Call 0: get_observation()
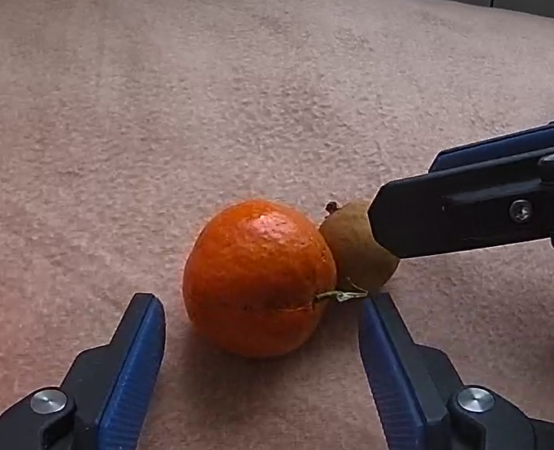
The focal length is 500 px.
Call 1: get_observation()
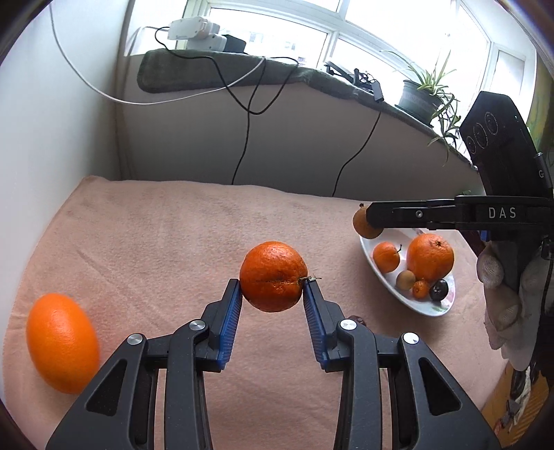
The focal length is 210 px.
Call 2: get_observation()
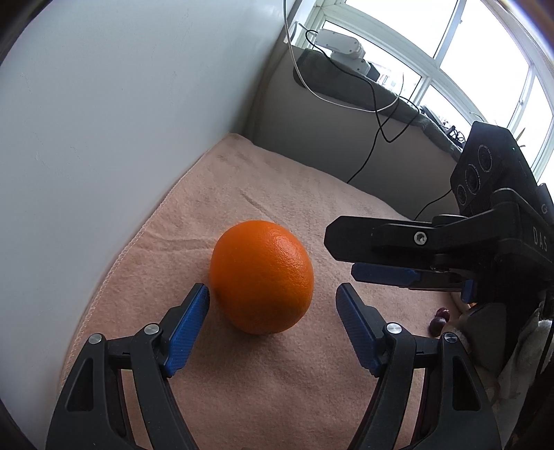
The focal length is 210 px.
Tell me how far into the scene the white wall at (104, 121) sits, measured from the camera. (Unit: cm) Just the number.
6.3
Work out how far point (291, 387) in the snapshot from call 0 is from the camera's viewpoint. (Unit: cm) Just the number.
13.1
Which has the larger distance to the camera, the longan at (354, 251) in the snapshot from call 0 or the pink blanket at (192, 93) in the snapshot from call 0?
pink blanket
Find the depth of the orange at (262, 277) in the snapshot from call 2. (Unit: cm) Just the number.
10.3
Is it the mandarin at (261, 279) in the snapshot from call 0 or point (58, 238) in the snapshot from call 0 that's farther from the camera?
point (58, 238) in the snapshot from call 0
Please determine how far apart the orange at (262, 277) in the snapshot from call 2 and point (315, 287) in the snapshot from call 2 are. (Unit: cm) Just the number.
8.6
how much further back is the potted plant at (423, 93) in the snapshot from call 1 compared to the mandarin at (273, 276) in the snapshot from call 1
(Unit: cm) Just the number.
28.5
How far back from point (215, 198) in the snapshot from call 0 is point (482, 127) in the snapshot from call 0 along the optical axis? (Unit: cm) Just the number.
4.6
